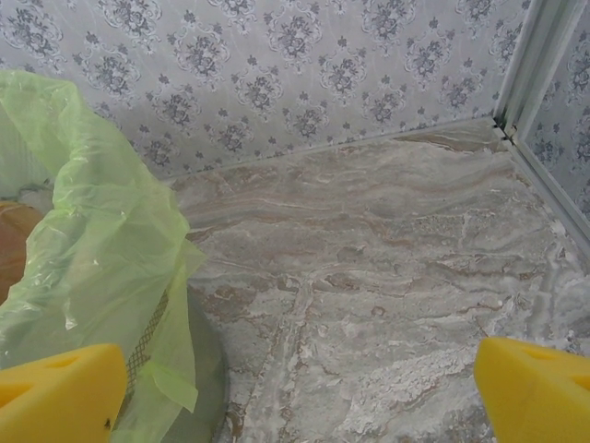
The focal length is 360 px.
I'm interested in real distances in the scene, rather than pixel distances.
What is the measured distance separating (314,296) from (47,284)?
31.1 cm

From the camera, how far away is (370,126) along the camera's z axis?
1.830ft

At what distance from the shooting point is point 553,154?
0.503 meters

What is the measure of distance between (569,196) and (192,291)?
513 millimetres

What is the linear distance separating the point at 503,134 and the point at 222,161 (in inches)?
17.00

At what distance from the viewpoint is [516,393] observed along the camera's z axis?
7.7cm

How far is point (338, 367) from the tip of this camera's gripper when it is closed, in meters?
0.284

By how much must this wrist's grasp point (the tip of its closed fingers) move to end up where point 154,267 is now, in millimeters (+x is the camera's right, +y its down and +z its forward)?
(-60, -17, 56)

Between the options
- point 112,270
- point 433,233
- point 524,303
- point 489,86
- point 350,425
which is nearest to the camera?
point 112,270

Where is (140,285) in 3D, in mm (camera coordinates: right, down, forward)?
(-61, 25, 140)

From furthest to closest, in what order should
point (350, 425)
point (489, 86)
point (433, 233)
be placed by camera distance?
point (489, 86)
point (433, 233)
point (350, 425)

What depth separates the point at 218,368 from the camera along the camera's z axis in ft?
1.116

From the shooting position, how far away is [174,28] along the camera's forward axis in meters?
0.413

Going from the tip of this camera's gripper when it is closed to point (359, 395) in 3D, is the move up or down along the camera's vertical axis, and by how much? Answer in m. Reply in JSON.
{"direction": "down", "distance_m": 0.127}

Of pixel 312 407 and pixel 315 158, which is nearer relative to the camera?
pixel 312 407

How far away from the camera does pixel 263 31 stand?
42.9cm

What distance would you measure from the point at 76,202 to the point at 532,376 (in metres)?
0.150

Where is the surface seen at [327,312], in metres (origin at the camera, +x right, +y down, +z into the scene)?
(0.034, 0.098, 0.389)

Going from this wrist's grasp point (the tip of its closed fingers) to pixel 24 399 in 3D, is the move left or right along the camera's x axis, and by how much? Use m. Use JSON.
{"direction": "left", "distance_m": 0.050}

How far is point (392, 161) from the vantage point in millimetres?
510

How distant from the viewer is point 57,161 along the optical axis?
21.3cm

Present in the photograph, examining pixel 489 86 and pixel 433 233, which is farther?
pixel 489 86

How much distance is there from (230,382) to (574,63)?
1.794 feet

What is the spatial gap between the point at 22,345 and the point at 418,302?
1.148ft

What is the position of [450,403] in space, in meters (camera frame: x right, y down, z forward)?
(0.138, 0.163, 0.320)

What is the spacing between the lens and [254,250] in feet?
1.484

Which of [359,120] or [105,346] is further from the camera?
[359,120]
